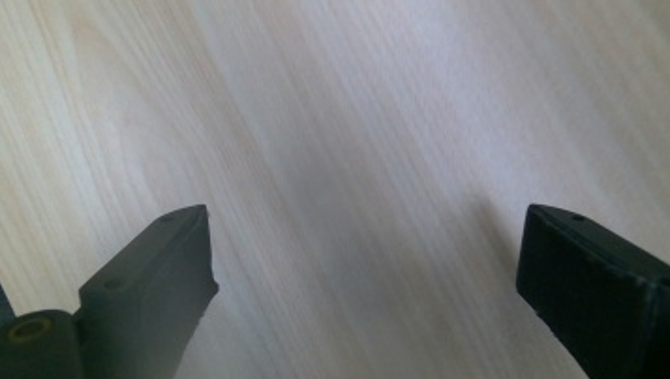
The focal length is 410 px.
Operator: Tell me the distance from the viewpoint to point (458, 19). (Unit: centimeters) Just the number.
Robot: 12.3
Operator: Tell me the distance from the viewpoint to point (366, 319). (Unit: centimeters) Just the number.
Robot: 12.9
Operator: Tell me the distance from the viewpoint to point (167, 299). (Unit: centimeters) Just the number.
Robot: 7.3
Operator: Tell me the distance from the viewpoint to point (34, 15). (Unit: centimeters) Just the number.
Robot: 14.0
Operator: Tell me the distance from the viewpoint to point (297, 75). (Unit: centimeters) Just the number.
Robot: 13.0
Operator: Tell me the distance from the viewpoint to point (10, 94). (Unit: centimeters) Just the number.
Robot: 14.2
